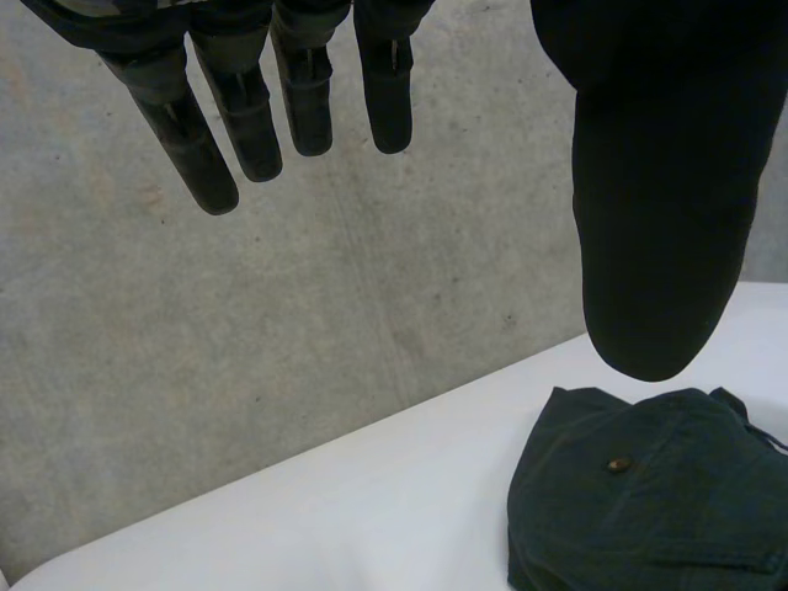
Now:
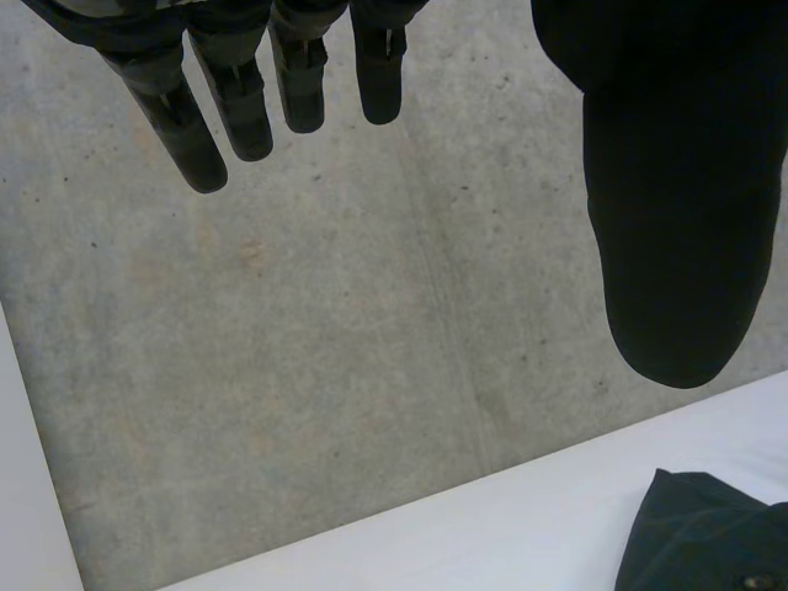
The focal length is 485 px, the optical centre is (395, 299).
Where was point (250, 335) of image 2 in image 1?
[157, 285]
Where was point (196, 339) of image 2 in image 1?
[97, 291]
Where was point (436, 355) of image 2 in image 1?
[352, 297]
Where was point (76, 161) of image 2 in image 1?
out of view
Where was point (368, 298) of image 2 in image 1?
[281, 243]
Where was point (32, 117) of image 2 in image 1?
out of view
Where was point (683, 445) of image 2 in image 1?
[580, 367]
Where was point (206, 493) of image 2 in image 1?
[122, 448]
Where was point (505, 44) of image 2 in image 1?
out of view
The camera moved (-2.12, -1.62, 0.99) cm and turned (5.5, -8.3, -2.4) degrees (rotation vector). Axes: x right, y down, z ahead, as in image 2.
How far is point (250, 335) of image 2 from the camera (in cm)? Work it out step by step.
Same point in image 1: (157, 285)
Lens distortion: small
With the camera's turn undone = (157, 285) rotated by (-5.5, 8.3, 2.4) degrees = (239, 323)
Disparity in y = 323 - 335 = -12 px
Pixels from centre = 323 - 299 = 24 px
Depth = (focal length * move down - pixels from centre * move ahead) / disparity = (485 * (-1.62) - 24 * 0.99) / (-12) = (-785.7 - 23.76) / (-12) = -809.46 / (-12) = 67.5 cm
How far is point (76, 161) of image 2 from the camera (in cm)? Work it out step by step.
Same point in image 1: out of view, so can't triangulate
Depth: about 63.9 cm
